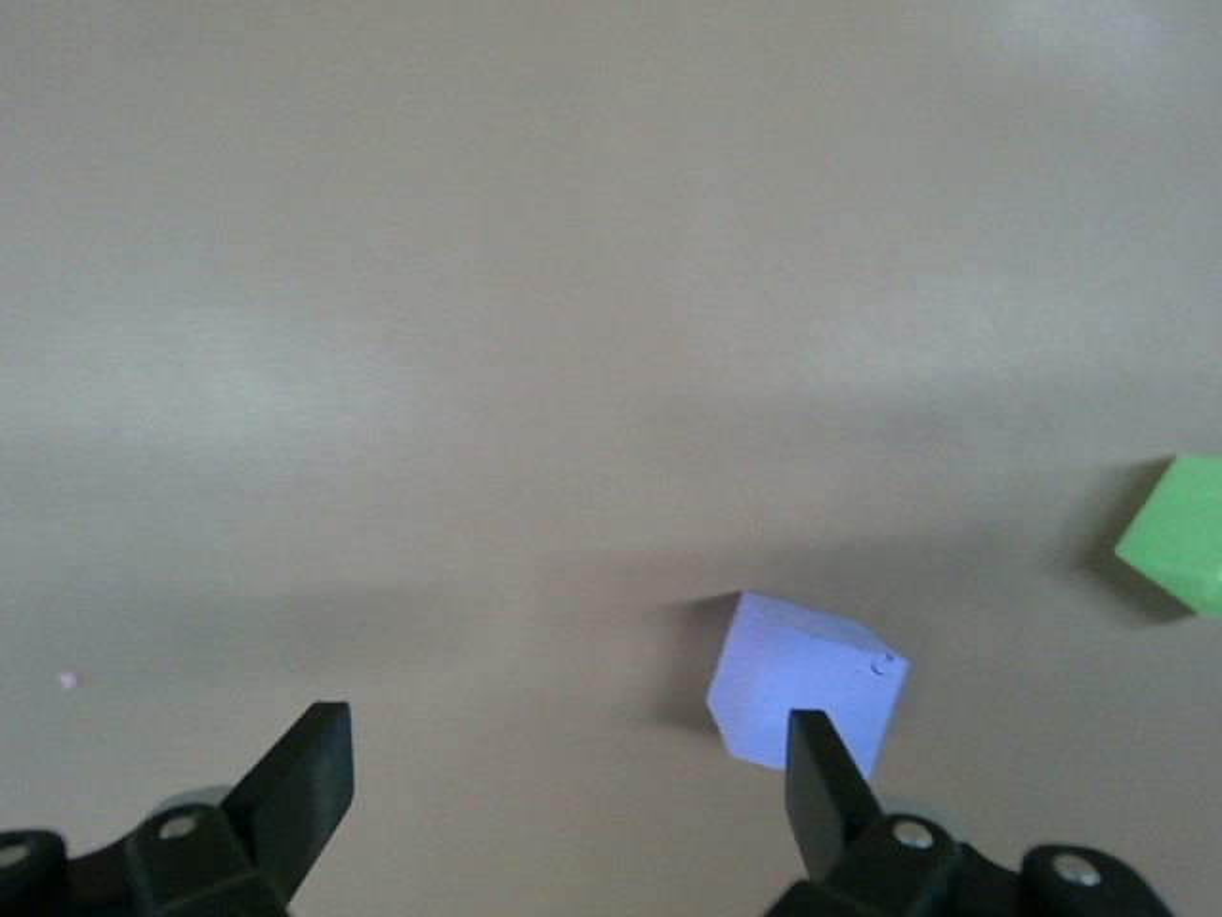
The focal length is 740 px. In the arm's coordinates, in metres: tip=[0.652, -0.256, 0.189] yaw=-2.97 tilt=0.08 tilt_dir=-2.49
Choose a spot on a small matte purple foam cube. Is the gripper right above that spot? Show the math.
Small matte purple foam cube: at (791, 658)
Spot straight below the gripper: (569, 575)
Offset right in the picture ≈ 0.091 m
Offset up in the picture ≈ -0.026 m
Picture right, in the arm's axes = (cos(yaw), sin(yaw)) = (cos(-2.97), sin(-2.97)) = (-0.985, -0.171)
Picture up, in the arm's axes = (-sin(yaw), cos(yaw)) = (0.171, -0.985)
Move = offset right × picture right + offset up × picture up = 0.091 × (-0.985, -0.171) + (-0.026) × (0.171, -0.985) = (-0.094, 0.010) m
Goal = tip + move = (0.652, -0.256) + (-0.094, 0.010) = (0.558, -0.246) m
Length of the move = √((-0.094)² + 0.010²) = 0.095 m
Lined up (within 0.02 m)? 0.095 ≥ 0.02, so no
